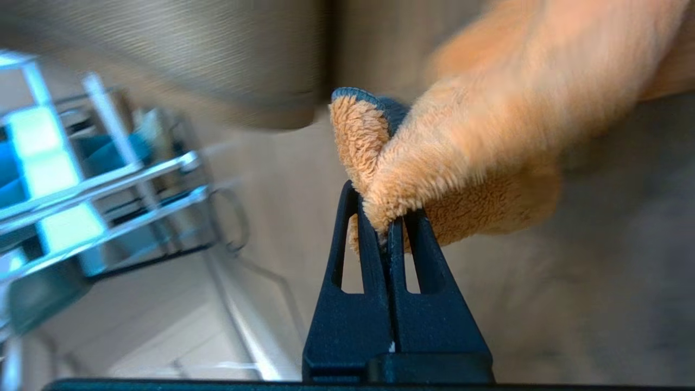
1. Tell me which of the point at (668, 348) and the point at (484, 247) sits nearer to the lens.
The point at (668, 348).
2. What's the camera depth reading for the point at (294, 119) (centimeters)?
27.0 cm.
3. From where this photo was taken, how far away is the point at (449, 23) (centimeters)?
19.8 cm.
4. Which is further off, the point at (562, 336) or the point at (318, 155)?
The point at (318, 155).
